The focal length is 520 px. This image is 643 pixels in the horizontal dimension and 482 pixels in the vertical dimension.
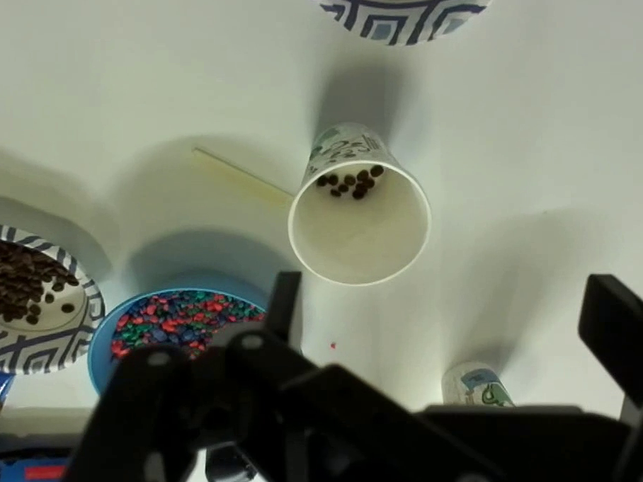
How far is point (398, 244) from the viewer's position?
1.138ft

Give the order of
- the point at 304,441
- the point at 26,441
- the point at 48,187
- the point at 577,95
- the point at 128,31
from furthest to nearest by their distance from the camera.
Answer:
the point at 26,441 → the point at 48,187 → the point at 577,95 → the point at 128,31 → the point at 304,441

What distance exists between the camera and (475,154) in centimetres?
40.9

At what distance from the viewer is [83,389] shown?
1.722 feet

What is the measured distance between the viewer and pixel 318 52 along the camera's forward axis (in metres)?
0.368

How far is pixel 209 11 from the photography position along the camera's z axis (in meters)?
0.354

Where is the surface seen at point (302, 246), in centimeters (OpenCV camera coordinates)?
(-1.2, 0.4, 32.9)

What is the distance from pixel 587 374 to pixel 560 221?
0.650 ft

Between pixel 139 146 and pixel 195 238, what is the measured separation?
8.8cm

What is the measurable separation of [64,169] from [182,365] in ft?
1.169

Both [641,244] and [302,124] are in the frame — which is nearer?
[302,124]

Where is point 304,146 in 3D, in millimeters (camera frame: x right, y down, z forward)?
(-13, -74, 403)

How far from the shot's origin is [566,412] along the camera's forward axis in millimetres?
95

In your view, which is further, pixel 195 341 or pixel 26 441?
pixel 26 441

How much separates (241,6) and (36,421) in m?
0.460

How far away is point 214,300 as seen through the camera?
0.437 m

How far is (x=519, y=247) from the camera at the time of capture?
0.454 metres

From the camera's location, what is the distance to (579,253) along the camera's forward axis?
1.503 feet

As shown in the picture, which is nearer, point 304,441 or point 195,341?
point 304,441

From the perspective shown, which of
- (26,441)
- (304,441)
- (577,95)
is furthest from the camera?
(26,441)

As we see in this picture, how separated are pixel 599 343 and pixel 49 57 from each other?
14.99 inches

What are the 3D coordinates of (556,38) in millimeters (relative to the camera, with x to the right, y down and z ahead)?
(168, -145, 364)

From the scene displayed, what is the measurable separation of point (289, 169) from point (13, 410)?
38.4cm
